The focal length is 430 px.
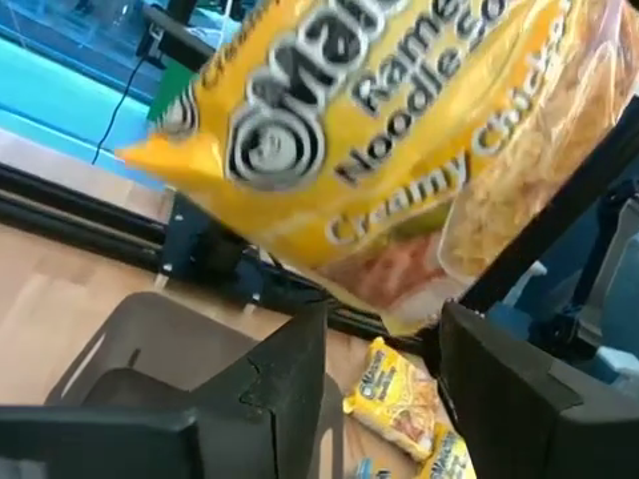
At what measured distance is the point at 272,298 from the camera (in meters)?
0.558

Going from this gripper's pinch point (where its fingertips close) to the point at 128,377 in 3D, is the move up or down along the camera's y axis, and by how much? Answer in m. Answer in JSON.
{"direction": "down", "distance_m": 0.096}

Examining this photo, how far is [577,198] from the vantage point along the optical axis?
522 millimetres

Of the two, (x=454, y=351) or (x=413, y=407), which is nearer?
(x=454, y=351)

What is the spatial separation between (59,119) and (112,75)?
59.8 centimetres

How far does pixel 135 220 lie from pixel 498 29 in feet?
1.650

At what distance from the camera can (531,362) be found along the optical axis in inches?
2.78

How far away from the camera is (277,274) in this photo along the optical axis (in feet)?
1.971

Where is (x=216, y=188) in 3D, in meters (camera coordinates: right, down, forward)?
(-0.023, -0.011, 0.098)

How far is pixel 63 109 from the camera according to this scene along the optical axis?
84.84 inches

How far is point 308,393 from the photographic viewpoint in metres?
0.080

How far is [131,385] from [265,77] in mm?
346

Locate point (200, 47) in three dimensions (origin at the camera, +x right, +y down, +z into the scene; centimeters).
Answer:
(-24.6, -39.9, 90.7)

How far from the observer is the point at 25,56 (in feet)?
7.768

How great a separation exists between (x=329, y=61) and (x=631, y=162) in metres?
0.549

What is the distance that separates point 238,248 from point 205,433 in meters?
0.482

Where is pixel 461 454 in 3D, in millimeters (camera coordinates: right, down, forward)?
(163, 248, 483)

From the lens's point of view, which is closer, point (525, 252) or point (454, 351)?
point (454, 351)

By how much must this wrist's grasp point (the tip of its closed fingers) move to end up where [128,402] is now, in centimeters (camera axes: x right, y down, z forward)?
(-17.0, 11.2, 24.6)

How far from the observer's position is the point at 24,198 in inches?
18.60

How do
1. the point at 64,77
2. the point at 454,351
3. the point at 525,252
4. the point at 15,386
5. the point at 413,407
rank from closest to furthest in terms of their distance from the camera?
the point at 454,351 < the point at 15,386 < the point at 413,407 < the point at 525,252 < the point at 64,77

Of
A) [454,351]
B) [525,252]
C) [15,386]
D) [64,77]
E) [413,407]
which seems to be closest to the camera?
[454,351]

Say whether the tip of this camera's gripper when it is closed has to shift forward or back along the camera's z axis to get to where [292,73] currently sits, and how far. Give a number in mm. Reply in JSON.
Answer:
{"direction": "back", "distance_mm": 18}

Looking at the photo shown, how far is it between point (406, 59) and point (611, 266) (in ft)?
2.947

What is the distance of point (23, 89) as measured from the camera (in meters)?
2.099

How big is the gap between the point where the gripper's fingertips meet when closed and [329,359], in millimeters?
464
